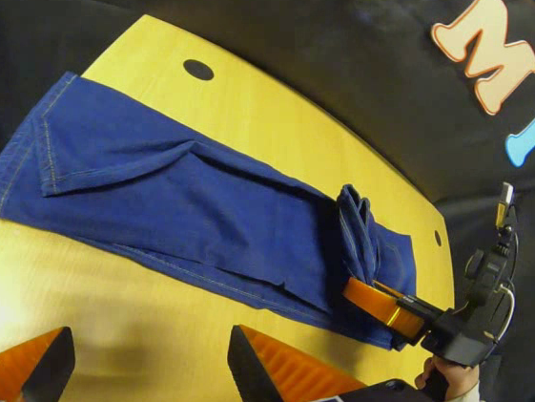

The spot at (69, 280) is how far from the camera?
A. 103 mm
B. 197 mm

A.

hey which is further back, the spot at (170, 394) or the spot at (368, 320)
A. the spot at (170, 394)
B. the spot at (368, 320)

B.

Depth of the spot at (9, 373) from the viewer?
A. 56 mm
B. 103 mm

A.

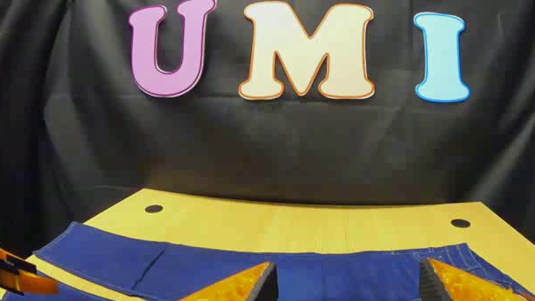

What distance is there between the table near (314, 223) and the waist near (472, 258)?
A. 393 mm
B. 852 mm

A.

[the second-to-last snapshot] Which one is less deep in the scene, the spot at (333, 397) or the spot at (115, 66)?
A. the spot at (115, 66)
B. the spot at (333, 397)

B.

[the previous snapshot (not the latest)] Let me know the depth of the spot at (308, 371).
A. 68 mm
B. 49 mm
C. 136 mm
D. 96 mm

D.

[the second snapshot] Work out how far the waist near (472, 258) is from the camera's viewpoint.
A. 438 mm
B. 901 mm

A.

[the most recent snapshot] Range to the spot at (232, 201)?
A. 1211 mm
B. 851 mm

B.

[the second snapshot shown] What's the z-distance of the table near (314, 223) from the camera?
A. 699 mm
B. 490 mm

A.

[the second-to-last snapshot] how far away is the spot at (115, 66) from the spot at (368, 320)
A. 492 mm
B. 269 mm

B.

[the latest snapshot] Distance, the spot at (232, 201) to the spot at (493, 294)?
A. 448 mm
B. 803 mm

B.

